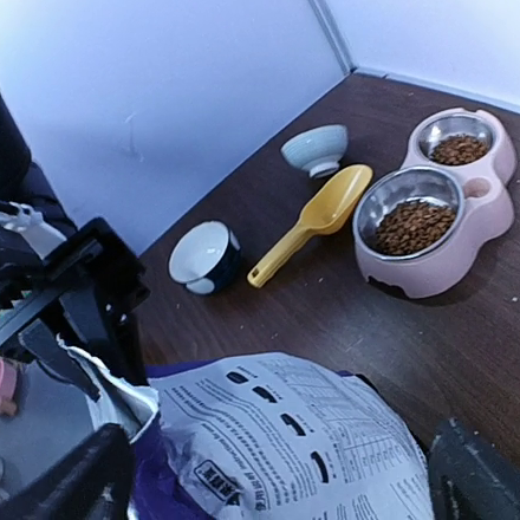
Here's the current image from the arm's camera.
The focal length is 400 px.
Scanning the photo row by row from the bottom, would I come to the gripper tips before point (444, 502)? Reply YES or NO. NO
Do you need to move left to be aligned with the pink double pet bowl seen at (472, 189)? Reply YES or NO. NO
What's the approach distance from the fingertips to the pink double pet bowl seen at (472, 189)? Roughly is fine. approximately 37 centimeters
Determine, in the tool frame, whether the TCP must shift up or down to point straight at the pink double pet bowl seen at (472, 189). down
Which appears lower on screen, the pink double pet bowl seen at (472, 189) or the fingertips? the fingertips
